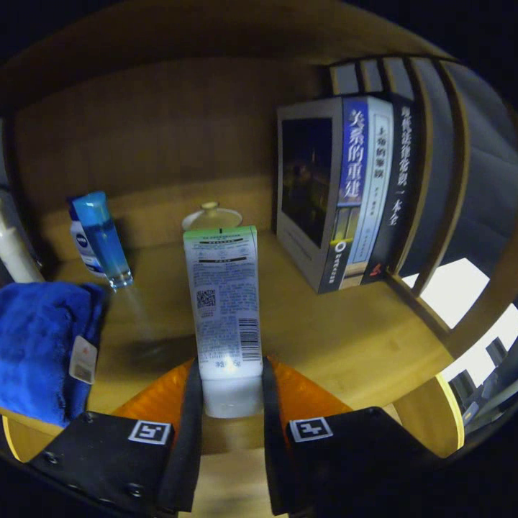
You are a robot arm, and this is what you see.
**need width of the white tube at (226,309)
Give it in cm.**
3 centimetres

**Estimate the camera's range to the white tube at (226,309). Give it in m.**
0.12 metres

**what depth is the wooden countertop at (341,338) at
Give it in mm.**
223 millimetres

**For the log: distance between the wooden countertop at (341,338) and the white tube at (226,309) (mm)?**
170 millimetres

